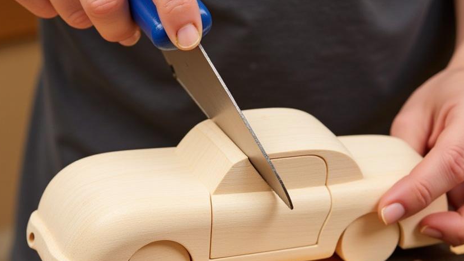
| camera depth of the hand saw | 23.5 inches |
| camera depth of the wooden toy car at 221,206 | 22.4 inches |
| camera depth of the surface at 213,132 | 23.6 inches |
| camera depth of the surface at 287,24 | 29.4 inches |
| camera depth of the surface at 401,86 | 32.2 inches |
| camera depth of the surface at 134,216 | 21.7 inches |
